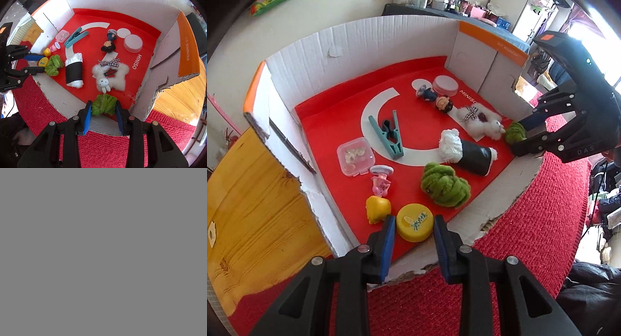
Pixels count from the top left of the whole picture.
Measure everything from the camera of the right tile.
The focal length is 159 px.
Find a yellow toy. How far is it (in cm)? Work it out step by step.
Position in the image: (378, 208)
Edges: (366, 210), (391, 207)
Size in pixels = √((391 − 366)² + (210 − 207)²) = 25 px
Actual size ≈ 2.0 cm
Depth = focal length × actual size ÷ size in pixels = 159 × 2.0 ÷ 25 = 12.7 cm
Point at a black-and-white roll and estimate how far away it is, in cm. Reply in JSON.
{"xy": [468, 153], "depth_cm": 14.7}
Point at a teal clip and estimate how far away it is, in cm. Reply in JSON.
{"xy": [388, 134], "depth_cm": 15.8}
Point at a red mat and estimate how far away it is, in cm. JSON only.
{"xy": [543, 220], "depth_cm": 15.8}
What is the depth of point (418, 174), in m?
0.155
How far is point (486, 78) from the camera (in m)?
0.195
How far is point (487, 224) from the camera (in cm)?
10.7
